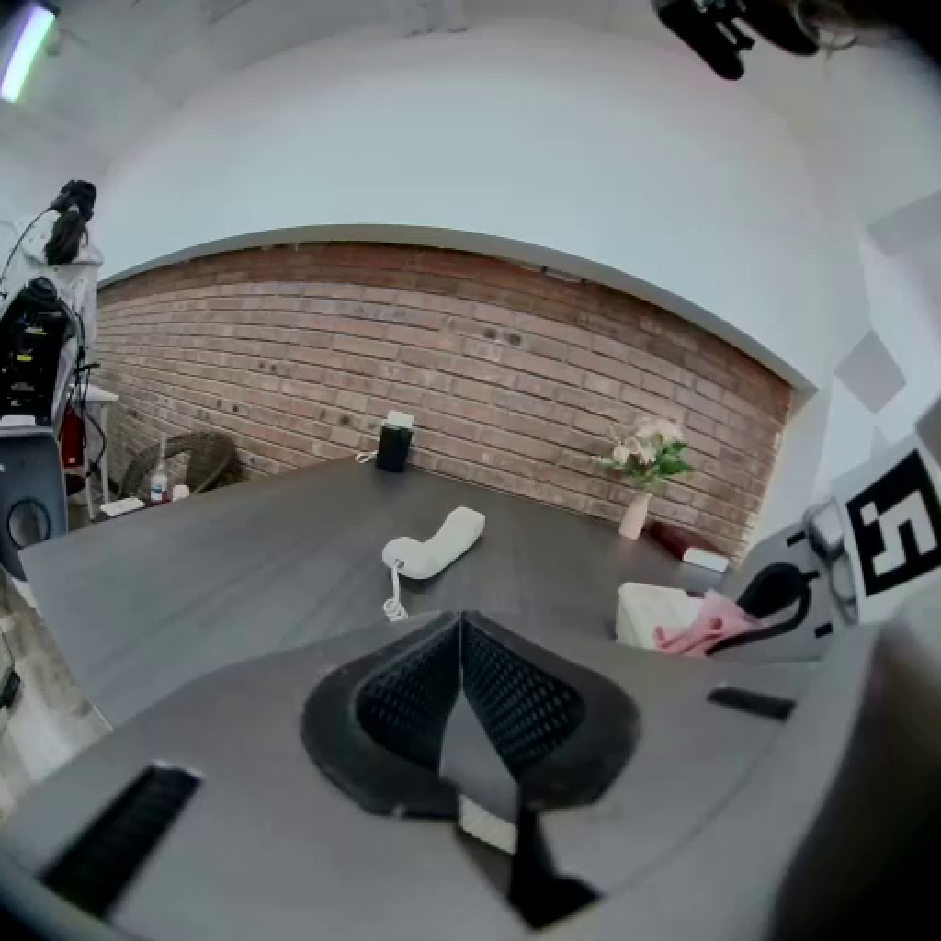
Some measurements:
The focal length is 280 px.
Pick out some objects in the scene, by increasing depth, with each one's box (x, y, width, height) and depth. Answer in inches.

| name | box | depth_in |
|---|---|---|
| white telephone handset | [382, 507, 103, 112] | 10.3 |
| dark red book | [649, 520, 81, 52] | 22.5 |
| flower vase | [619, 493, 32, 46] | 26.3 |

